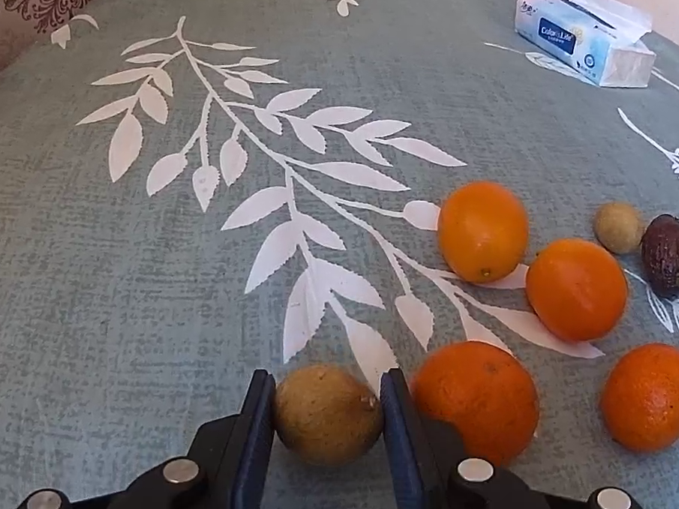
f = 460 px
farther target (the tissue box, the tan round fruit @ (325, 414))	The tissue box
the tan round fruit @ (325, 414) aperture needed	28 millimeters
